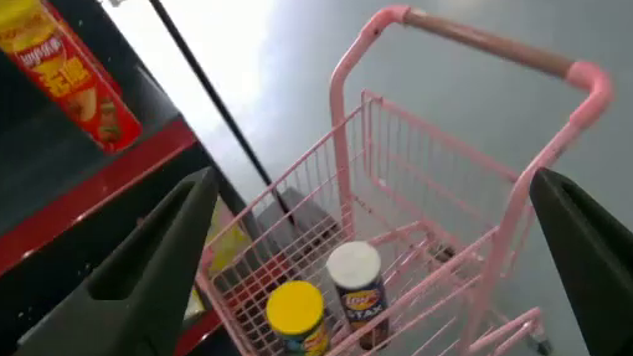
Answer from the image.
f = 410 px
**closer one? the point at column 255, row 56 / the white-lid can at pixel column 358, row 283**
The white-lid can at pixel column 358, row 283

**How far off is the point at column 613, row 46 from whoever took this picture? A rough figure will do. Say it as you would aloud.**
Five feet

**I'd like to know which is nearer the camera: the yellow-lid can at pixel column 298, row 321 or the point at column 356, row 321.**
The yellow-lid can at pixel column 298, row 321

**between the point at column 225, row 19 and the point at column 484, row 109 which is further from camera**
The point at column 225, row 19

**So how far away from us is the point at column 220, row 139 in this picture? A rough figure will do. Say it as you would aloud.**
Six feet

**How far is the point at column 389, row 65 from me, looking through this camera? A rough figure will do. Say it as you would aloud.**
Six feet

